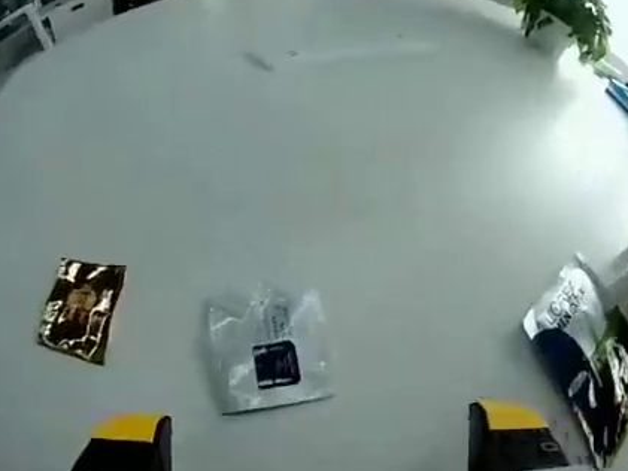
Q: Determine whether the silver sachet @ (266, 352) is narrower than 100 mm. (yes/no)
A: yes
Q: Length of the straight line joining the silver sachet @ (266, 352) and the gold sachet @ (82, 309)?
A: 123 mm
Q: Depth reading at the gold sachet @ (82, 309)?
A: 160 mm
